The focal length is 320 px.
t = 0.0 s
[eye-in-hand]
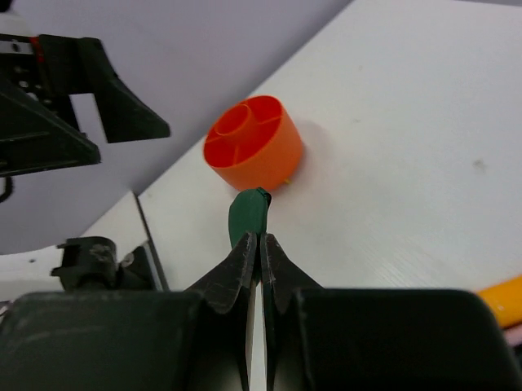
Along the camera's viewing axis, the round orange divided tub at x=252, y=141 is 476 mm out.
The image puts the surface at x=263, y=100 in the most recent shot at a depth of 520 mm.
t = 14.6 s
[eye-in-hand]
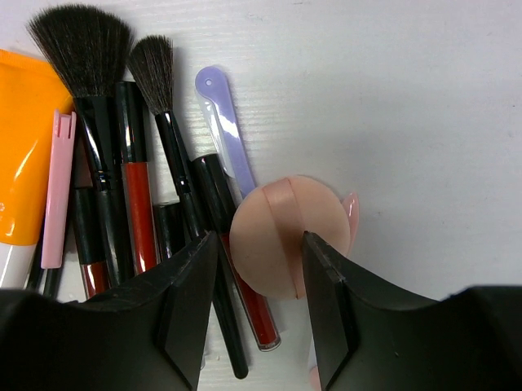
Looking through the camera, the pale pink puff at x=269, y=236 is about 145 mm away.
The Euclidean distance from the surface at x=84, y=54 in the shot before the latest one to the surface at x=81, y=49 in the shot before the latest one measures 5 mm.
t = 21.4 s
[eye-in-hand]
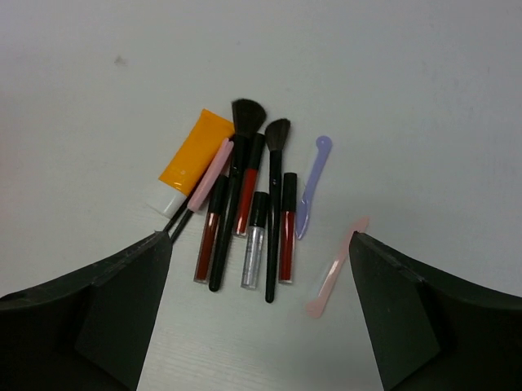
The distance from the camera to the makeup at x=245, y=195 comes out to 305 mm.
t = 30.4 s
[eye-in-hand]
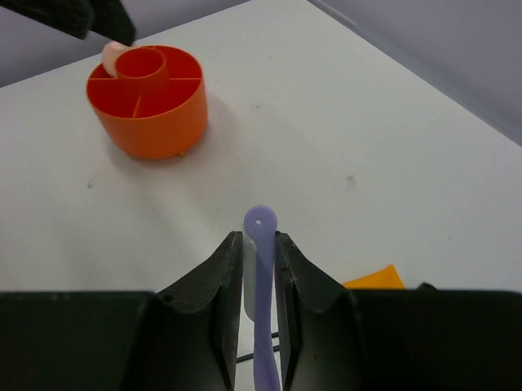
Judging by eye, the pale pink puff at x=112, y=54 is 417 mm from the camera.
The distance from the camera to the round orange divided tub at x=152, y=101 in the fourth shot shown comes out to 404 mm.
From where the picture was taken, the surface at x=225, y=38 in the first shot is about 680 mm away.
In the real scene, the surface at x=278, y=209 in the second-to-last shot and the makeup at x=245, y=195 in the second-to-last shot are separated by 34 mm, point to point.
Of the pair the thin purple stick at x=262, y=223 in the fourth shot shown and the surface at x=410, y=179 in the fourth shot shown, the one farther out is the surface at x=410, y=179 in the fourth shot shown.
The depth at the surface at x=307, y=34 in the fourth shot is 631 mm.
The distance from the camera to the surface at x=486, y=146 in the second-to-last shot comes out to 301 mm.
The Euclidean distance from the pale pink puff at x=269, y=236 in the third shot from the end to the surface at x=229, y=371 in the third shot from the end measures 86 mm.
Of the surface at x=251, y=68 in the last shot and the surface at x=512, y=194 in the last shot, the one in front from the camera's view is the surface at x=512, y=194 in the last shot.
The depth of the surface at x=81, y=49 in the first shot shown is 291 mm.
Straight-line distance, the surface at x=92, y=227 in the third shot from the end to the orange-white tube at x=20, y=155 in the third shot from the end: 47 mm.
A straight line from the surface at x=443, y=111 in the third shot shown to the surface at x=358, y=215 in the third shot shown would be 137 mm long.
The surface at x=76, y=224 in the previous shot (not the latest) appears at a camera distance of 326 mm.
